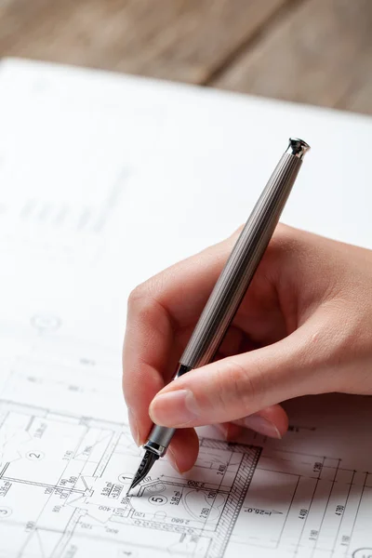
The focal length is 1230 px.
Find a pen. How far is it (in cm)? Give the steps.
Pixel: (231, 285)
Edge pixels: (127, 492), (300, 140)
Size in pixels = sqrt((300 - 127)^2 + (492 - 140)^2) = 392 px
Real size ≈ 12.5 cm
Distance = focal length * real size / size in pixels = 1230 * 12.5 / 392 = 39.2 cm
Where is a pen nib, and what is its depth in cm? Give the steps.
Pixel: (143, 469)
Edge pixels: (126, 495), (152, 452)
Size in pixels = sqrt((152 - 126)^2 + (495 - 452)^2) = 50 px
Real size ≈ 1.6 cm
Distance = focal length * real size / size in pixels = 1230 * 1.6 / 50 = 39.4 cm
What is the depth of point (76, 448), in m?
0.397
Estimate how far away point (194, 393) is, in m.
0.373
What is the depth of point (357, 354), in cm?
37.5
